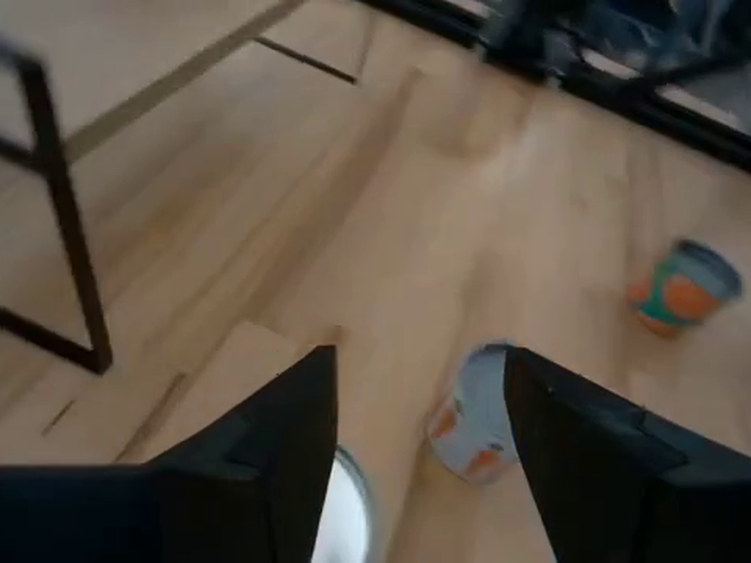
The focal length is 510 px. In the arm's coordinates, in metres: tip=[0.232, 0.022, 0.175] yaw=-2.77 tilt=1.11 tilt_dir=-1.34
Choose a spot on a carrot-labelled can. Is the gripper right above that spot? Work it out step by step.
Carrot-labelled can: pixel (473, 415)
Going straight down, the gripper lands at: (334, 524)
Gap right in the image ≈ 0.081 m
Gap up in the image ≈ 0.076 m
Image right, in the arm's axes = (cos(yaw), sin(yaw)) = (cos(-2.77), sin(-2.77)) = (-0.932, -0.363)
Image up, in the arm's axes = (-sin(yaw), cos(yaw)) = (0.363, -0.932)
Move = gap right × image right + gap up × image up = 0.081 × (-0.932, -0.363) + 0.076 × (0.363, -0.932) = (-0.048, -0.100) m
Goal = tip + move = (0.232, 0.022) + (-0.048, -0.100) = (0.184, -0.078) m
Length of the move = √((-0.048)² + (-0.100)²) = 0.111 m
Lined up (within 0.02 m)? 0.111 ≥ 0.02, so no
